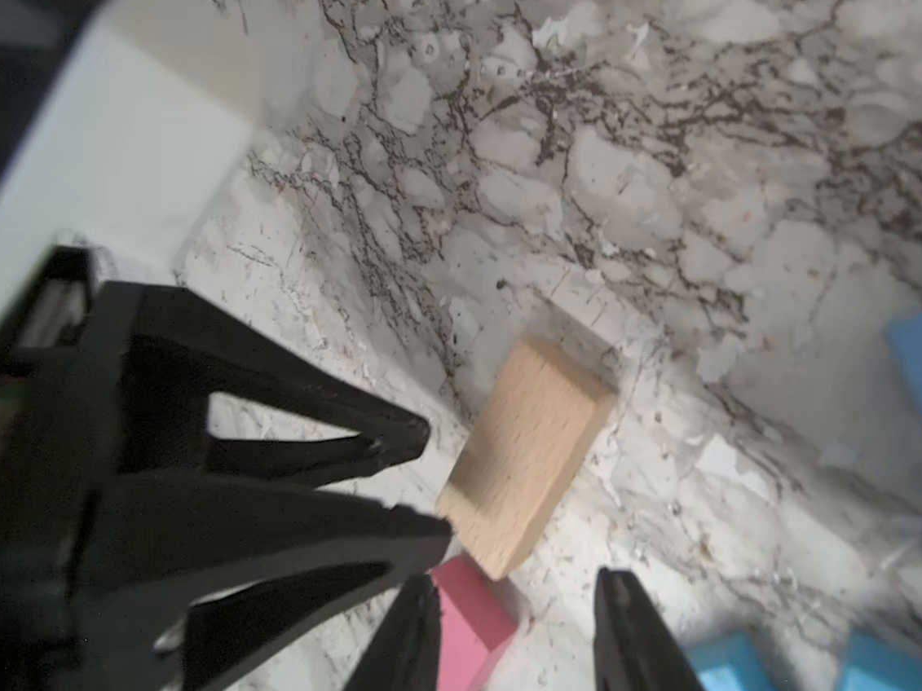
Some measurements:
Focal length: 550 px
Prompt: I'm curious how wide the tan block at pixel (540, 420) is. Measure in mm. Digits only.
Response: 30

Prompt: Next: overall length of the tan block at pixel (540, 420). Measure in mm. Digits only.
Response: 61

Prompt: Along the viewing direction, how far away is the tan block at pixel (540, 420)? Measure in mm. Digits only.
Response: 148

